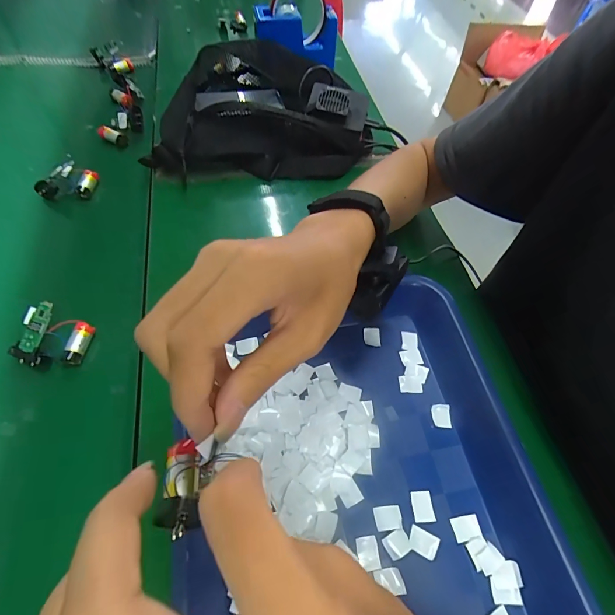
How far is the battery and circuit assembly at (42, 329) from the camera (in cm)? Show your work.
Edges: (22, 321), (87, 351)
Physical size ≈ 6.2 cm
Size in the image = √((87 - 22)² + (351 - 321)²) = 72 px
Focal length ≈ 350 px
Distance from the camera = focal length × physical size / size in the image = 350 × 6.2 / 72 = 30.1 cm
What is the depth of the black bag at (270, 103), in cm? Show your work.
Edges: (141, 158), (366, 155)
Physical size ≈ 30.4 cm
Size in the image = √((366 - 141)² + (158 - 155)²) = 225 px
Distance from the camera = focal length × physical size / size in the image = 350 × 30.4 / 225 = 47.3 cm
